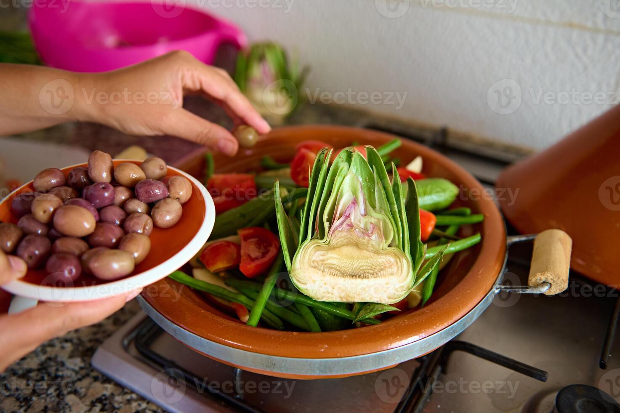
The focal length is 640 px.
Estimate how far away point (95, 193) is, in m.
0.41
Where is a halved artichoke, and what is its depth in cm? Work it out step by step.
Pixel: (354, 233)
Opposite edges: (330, 149), (369, 301)
Size in the image = √((369 - 330)² + (301 - 149)²) = 157 px
Physical size ≈ 10.4 cm
Distance = focal length × physical size / size in the image = 640 × 10.4 / 157 = 42.4 cm
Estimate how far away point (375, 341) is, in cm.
39.8
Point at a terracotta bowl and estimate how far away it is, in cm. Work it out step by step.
Pixel: (361, 339)
Opposite edges: (155, 310), (504, 233)
Size in the image = √((504 - 155)² + (310 - 233)²) = 357 px
Physical size ≈ 24.1 cm
Distance = focal length × physical size / size in the image = 640 × 24.1 / 357 = 43.2 cm
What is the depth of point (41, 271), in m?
0.38
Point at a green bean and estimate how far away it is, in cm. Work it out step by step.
Pixel: (301, 299)
Opposite edges: (227, 280), (379, 322)
Size in the image = √((379 - 227)² + (322 - 280)²) = 158 px
Physical size ≈ 10.9 cm
Distance = focal length × physical size / size in the image = 640 × 10.9 / 158 = 44.2 cm
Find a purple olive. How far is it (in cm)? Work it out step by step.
Pixel: (106, 235)
Opposite edges: (88, 239), (124, 232)
Size in the image = √((124 - 88)² + (239 - 232)²) = 37 px
Physical size ≈ 2.3 cm
Distance = focal length × physical size / size in the image = 640 × 2.3 / 37 = 39.8 cm
